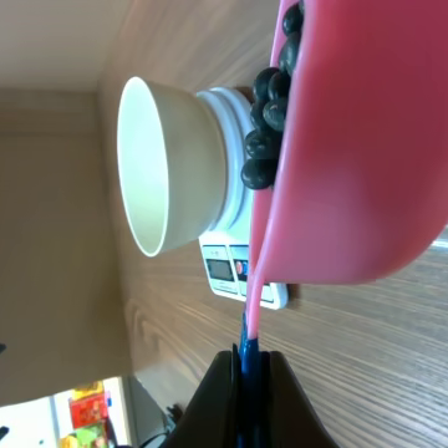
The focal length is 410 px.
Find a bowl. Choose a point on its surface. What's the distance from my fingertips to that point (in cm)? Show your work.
Where the fingertips would meet: at (251, 371), depth ≈ 9.5 cm
Bowl: at (172, 156), depth ≈ 31.4 cm
Ahead = object depth − fingertip depth = 31.4 − 9.5 = 21.9 cm
Right of the fingertips ≈ -6.2 cm
Down from the fingertips ≈ -8.7 cm
Total distance = √(ahead² + right² + down²) = √(21.9² + (-6.2)² + (-8.7)²) = 24.4 cm
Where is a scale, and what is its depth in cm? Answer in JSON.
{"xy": [224, 240], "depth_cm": 42.7}
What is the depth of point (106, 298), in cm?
109.1
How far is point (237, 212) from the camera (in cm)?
37.8
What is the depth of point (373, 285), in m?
0.28
